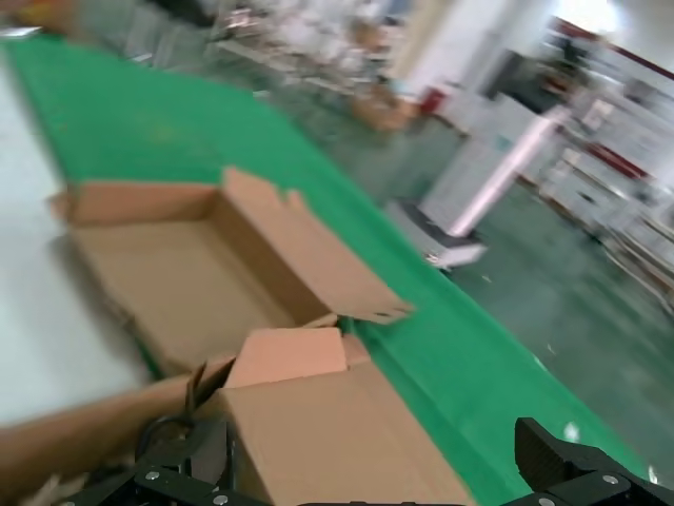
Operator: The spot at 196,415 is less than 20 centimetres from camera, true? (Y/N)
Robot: N
